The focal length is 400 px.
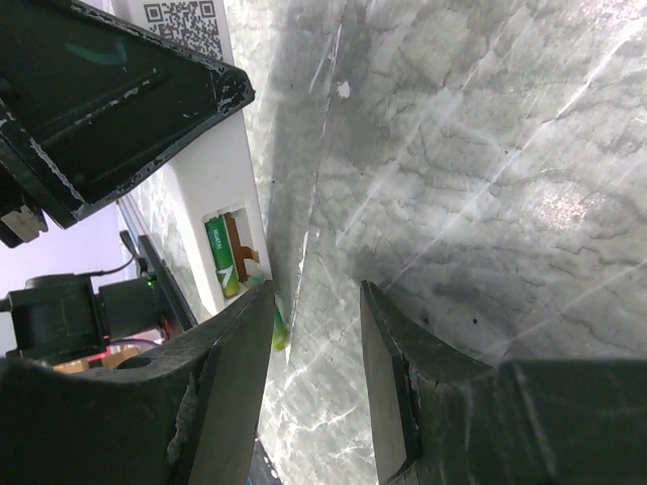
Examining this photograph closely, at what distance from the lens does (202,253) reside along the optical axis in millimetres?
182

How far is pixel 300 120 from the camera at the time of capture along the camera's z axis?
0.170 metres

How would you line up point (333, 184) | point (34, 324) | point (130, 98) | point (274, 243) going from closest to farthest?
point (130, 98) < point (333, 184) < point (274, 243) < point (34, 324)

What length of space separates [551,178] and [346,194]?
78mm

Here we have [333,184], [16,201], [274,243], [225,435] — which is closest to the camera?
[225,435]

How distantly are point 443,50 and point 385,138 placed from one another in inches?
1.28

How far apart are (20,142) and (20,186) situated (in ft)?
0.041

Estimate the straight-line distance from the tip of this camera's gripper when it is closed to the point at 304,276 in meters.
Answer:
0.042

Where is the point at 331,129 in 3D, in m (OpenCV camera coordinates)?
(0.000, -0.043, 0.154)

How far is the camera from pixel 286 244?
200mm

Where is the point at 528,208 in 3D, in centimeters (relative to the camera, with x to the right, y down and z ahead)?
(4.7, -0.8, 9.5)

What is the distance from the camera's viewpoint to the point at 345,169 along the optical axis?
15.1 cm

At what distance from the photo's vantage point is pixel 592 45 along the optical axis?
0.257 ft

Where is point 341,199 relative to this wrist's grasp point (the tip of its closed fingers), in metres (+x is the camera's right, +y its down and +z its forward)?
(0.009, -0.034, 0.007)

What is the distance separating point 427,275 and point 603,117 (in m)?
0.064

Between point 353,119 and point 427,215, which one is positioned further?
point 353,119

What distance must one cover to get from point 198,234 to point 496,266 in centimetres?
12.7

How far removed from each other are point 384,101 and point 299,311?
11.5 centimetres

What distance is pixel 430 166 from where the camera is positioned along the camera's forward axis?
0.386 ft

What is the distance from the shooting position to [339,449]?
19.4 centimetres

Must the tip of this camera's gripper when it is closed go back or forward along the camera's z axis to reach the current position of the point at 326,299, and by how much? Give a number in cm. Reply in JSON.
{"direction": "forward", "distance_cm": 3.0}

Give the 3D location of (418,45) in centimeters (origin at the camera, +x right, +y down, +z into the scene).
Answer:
(2.5, -5.6, 11.3)

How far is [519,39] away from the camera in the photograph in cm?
9.0

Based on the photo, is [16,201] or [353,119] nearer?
[16,201]

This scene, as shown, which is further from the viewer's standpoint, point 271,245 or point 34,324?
point 34,324

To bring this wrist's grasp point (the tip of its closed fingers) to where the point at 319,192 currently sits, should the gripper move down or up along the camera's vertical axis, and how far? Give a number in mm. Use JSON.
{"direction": "up", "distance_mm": 39}

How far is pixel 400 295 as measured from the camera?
0.138 meters
